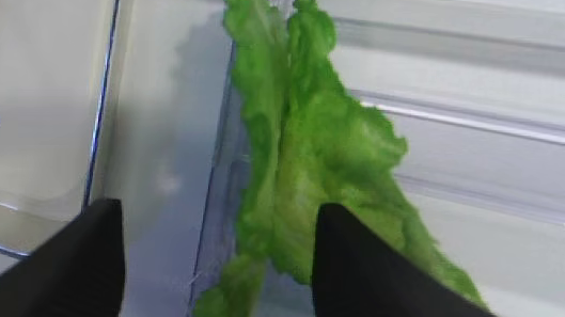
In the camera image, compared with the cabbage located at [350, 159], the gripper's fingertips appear lower.
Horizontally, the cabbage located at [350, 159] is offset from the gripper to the right.
